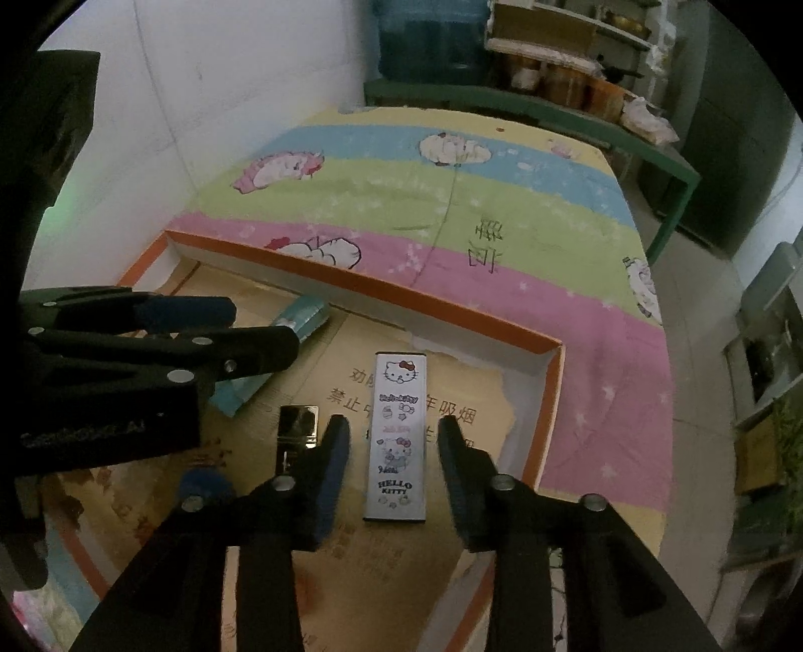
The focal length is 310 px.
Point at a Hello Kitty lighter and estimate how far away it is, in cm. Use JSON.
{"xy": [394, 496], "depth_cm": 11.2}
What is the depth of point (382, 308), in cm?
16.3
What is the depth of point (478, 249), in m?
0.205
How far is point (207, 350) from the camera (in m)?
0.083
